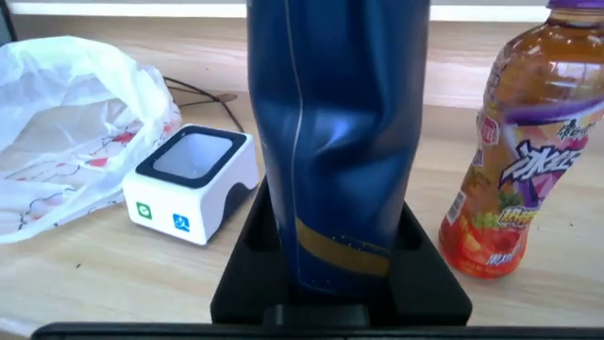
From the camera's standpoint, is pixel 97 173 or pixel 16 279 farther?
pixel 97 173

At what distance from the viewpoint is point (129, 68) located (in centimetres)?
44.6

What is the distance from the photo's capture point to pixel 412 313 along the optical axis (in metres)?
0.07

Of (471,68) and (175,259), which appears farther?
(471,68)

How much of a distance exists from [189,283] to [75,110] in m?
0.43

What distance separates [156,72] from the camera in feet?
1.58

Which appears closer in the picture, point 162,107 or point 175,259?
point 175,259

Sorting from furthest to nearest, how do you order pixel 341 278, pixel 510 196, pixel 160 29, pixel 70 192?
pixel 160 29
pixel 70 192
pixel 510 196
pixel 341 278

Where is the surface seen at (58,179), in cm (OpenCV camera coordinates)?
(-31.5, 1.4, 39.7)

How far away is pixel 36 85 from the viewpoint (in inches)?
18.57

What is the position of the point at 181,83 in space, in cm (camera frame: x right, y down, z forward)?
(-24.8, -17.8, 64.0)

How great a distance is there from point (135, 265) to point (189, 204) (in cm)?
7.7

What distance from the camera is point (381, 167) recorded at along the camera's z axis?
0.06m

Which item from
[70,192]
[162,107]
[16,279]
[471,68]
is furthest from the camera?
[471,68]

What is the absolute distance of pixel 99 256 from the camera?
29.2 centimetres

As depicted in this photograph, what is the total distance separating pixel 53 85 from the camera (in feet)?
1.59

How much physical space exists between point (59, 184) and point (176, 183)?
0.686 ft

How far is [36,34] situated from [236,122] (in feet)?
1.69

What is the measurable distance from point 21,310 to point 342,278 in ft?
1.03

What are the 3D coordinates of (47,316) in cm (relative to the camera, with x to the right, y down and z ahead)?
(-20.3, 11.8, 24.6)

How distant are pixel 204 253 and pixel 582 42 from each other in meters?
0.31

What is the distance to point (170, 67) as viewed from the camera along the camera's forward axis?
663 millimetres

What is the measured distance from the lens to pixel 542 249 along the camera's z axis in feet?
0.95
